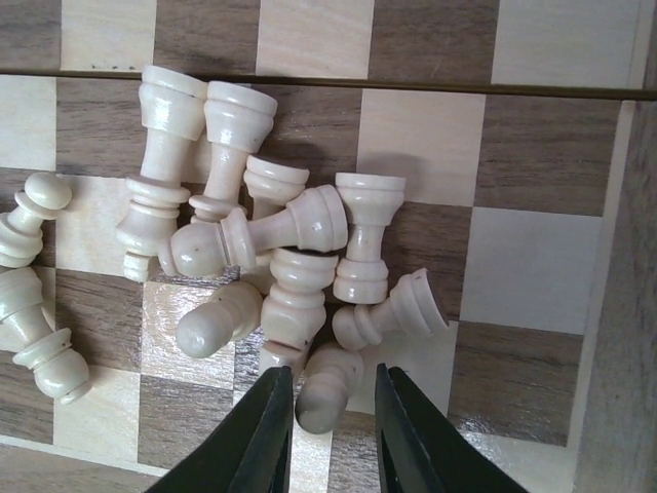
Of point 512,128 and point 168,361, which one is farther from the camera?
point 168,361

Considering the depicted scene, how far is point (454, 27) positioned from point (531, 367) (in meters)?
0.089

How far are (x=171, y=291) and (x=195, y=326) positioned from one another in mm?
34

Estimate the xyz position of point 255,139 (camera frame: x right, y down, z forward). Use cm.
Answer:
(-1.8, -2.7, 10.0)

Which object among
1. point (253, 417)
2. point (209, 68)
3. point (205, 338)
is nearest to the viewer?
point (253, 417)

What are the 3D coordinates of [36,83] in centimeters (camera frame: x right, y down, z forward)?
(-8.8, -4.9, 12.0)

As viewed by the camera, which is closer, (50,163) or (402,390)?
(402,390)

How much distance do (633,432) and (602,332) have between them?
0.027m

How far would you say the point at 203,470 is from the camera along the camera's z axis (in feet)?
0.172

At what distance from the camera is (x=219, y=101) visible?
95mm

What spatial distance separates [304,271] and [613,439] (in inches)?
3.55

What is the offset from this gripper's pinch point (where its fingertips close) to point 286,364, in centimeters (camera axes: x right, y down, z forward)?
(-1.1, -0.6, 0.3)

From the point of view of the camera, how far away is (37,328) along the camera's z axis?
0.383ft

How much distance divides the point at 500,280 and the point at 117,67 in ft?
0.403

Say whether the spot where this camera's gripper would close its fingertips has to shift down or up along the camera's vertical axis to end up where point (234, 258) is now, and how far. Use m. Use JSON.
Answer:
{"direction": "up", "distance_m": 0.032}

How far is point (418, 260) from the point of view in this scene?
0.347ft

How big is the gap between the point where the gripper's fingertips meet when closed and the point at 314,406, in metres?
0.007

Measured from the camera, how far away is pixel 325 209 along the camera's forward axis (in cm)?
9.2

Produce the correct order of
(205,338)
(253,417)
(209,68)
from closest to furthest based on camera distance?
(253,417) → (205,338) → (209,68)

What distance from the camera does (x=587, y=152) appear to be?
96mm

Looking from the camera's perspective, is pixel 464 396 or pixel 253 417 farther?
pixel 464 396

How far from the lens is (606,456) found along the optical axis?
0.102 meters

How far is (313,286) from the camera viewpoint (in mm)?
97

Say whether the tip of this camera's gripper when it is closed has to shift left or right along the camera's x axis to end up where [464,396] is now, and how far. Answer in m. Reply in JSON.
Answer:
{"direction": "right", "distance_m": 0.035}

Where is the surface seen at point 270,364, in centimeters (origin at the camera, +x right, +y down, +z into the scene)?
(-1.4, 2.9, 9.9)

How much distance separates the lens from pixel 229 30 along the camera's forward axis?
10.9 cm
